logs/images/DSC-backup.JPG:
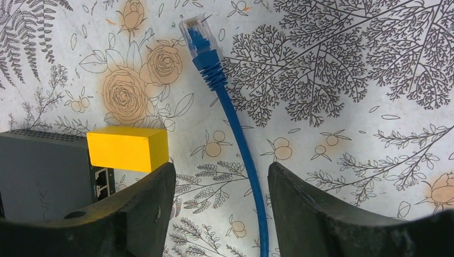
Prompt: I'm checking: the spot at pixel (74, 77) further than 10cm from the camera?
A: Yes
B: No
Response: A: Yes

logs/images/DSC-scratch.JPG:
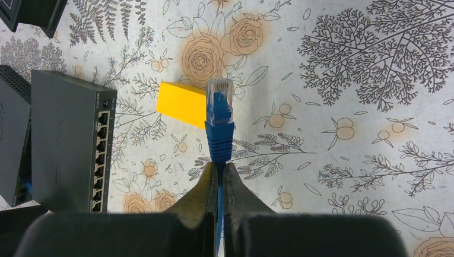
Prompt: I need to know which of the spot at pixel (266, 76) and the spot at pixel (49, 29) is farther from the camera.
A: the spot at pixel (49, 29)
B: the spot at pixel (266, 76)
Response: A: the spot at pixel (49, 29)

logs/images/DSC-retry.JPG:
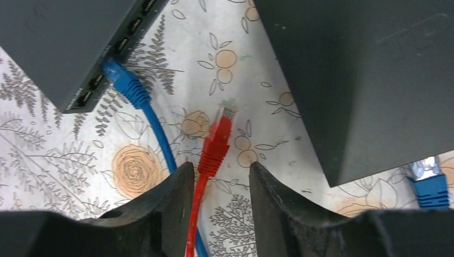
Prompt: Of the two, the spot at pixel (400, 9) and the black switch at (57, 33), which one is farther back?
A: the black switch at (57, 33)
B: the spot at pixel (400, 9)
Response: A: the black switch at (57, 33)

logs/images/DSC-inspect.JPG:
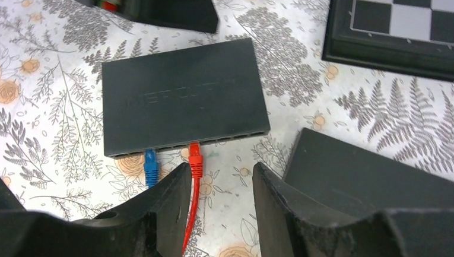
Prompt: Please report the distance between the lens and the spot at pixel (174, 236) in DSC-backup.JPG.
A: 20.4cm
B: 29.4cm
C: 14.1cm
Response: A: 20.4cm

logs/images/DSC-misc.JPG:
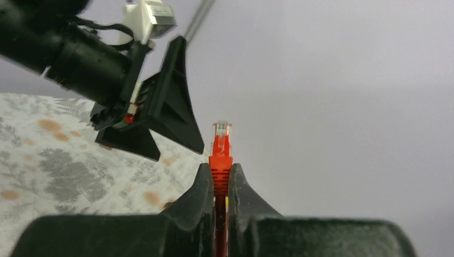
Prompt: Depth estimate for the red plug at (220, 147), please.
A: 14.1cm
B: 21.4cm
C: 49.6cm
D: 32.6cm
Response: A: 14.1cm

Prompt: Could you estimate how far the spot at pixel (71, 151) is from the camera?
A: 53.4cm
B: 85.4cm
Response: A: 53.4cm

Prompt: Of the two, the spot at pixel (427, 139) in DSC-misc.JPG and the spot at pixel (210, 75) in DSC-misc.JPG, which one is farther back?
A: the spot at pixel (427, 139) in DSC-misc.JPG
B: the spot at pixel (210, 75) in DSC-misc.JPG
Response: B: the spot at pixel (210, 75) in DSC-misc.JPG

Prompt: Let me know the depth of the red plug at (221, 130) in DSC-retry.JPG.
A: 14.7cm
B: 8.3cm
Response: A: 14.7cm

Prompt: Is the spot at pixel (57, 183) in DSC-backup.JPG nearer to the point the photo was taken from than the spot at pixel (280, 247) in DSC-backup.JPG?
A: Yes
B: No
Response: B: No

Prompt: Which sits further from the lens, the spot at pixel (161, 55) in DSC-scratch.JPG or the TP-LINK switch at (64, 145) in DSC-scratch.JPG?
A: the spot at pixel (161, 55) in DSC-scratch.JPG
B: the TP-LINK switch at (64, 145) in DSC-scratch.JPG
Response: B: the TP-LINK switch at (64, 145) in DSC-scratch.JPG

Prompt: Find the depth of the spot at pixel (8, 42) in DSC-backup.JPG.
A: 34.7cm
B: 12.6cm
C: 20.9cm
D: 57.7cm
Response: C: 20.9cm

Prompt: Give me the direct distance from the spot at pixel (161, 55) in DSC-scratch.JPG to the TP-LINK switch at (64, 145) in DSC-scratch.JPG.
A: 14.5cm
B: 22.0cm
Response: A: 14.5cm

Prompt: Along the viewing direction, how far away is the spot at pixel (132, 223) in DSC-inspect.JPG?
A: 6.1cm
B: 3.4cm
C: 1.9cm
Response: A: 6.1cm

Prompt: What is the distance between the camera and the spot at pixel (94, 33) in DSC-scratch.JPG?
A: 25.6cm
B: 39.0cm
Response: A: 25.6cm

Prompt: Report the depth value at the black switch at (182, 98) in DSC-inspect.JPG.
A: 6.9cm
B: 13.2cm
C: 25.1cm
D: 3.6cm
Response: C: 25.1cm

